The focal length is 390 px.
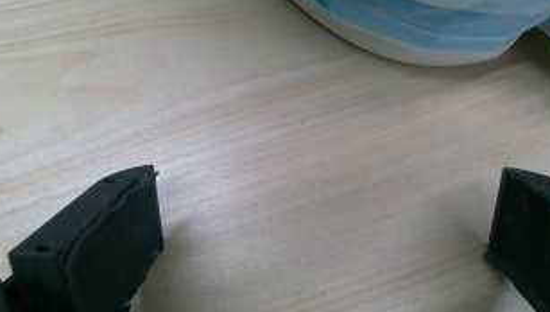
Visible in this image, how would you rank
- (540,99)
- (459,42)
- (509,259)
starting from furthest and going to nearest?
(540,99), (459,42), (509,259)

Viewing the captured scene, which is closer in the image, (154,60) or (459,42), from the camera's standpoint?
(459,42)

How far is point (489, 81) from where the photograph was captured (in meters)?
0.128

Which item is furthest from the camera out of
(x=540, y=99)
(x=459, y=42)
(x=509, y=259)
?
(x=540, y=99)

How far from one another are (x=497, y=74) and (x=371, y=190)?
66mm

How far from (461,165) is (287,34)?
0.074 meters

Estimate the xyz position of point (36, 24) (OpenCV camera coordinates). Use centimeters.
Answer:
(-8.6, -4.8, 14.5)

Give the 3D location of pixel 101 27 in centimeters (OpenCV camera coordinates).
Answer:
(-6.3, -4.6, 14.4)

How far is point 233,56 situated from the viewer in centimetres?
13.5

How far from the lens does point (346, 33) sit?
0.408 feet

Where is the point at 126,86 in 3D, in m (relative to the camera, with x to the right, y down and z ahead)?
(-0.048, -0.022, 0.128)

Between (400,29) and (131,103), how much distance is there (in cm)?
8.4

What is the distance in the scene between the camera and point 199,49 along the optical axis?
137mm

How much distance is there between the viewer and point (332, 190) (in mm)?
108

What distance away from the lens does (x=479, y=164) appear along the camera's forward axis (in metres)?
0.111

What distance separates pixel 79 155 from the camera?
0.377 ft

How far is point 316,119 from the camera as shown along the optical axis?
12.0cm

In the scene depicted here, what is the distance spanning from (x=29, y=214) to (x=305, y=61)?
0.309 ft

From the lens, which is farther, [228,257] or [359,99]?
[359,99]

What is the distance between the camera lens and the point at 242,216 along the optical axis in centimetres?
10.4

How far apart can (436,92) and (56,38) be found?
133 millimetres

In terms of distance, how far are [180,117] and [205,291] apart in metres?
0.054

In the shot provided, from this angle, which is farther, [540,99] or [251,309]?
[540,99]
